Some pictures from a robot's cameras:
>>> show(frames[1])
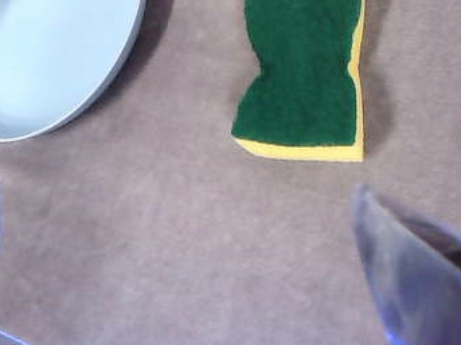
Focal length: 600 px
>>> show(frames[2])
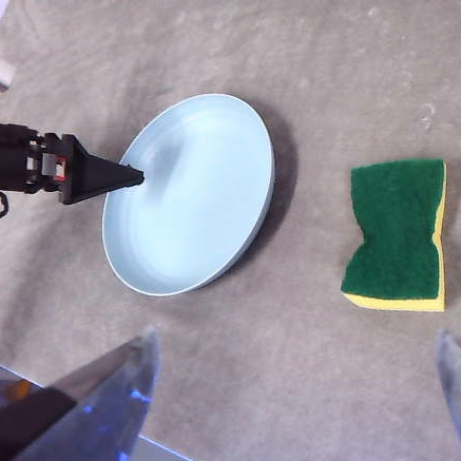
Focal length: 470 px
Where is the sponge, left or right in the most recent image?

Right.

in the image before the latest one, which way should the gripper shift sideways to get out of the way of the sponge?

Left.

